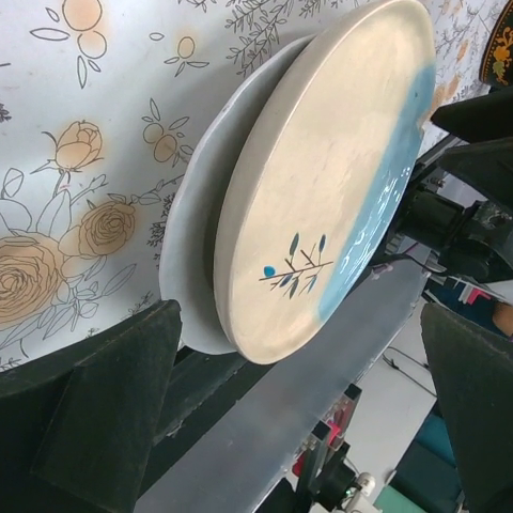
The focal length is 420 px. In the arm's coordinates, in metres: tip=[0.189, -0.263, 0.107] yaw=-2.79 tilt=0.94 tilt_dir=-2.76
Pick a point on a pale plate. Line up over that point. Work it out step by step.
Pale plate: pixel (195, 214)
Spot straight below the gripper: (223, 263)
Gap right in the picture ≈ 0.004 m
Gap up in the picture ≈ 0.014 m
Picture right, in the arm's axes = (cos(yaw), sin(yaw)) = (cos(-2.79), sin(-2.79)) = (-0.939, -0.344)
Picture up, in the arm's axes = (-sin(yaw), cos(yaw)) = (0.344, -0.939)
Move = gap right * picture right + gap up * picture up = 0.004 * (-0.939, -0.344) + 0.014 * (0.344, -0.939) = (0.001, -0.015) m
Target = tip + move = (0.189, -0.263) + (0.001, -0.015) = (0.190, -0.278) m
Distance to move = sqrt(0.001^2 + (-0.015)^2) = 0.015 m
Lined up to begin with (within 0.02 m)? 0.015 < 0.02, so yes
